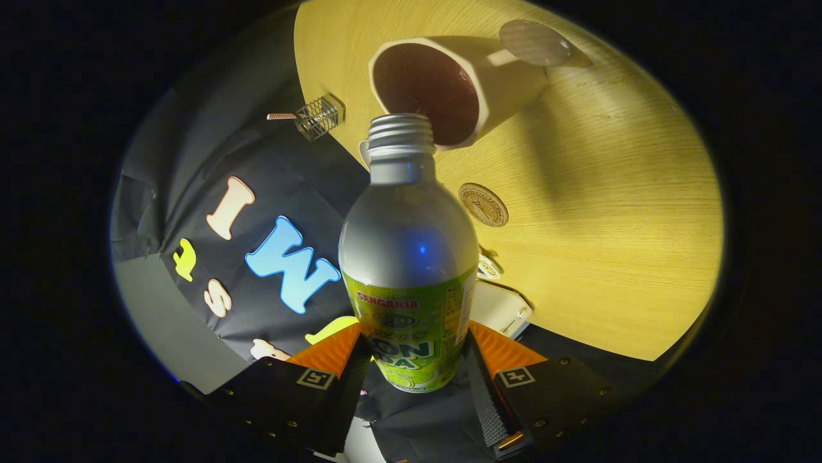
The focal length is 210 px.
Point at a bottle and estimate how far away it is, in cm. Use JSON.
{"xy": [409, 256], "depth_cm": 7.4}
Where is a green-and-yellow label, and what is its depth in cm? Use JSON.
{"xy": [412, 319], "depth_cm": 8.4}
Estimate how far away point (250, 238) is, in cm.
61.6
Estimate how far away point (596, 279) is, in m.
0.219
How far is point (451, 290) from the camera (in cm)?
8.3
